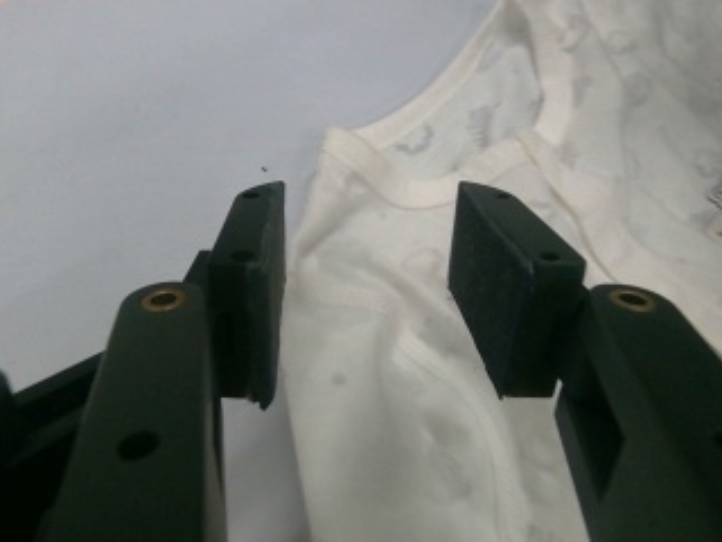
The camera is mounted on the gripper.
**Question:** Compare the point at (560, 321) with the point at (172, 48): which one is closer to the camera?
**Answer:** the point at (560, 321)

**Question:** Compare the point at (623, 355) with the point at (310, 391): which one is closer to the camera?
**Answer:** the point at (623, 355)

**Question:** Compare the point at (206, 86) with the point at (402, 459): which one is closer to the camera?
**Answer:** the point at (402, 459)

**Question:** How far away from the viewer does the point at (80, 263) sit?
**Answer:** about 5.7 in

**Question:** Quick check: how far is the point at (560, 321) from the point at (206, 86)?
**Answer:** about 6.0 in

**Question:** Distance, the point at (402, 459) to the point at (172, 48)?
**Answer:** about 6.6 in

